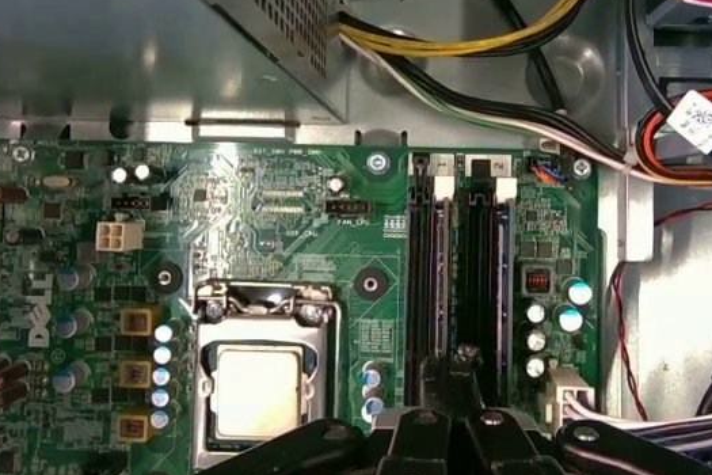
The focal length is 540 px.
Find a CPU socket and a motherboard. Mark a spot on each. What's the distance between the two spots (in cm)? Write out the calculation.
CPU socket: pixel (266, 338), depth ≈ 18.6 cm
Motherboard: pixel (190, 301), depth ≈ 19.3 cm
Difference in the image plane ≈ 3.1 cm
Depth difference = 19.3 − 18.6 = 0.7 cm
Straight-line distance = √(difference in the image plane² + depth difference²) = √(3.1² + 0.7²) = 3.2 cm
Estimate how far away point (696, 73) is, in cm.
19.7
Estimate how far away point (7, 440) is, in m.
0.193
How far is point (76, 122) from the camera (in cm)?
20.3
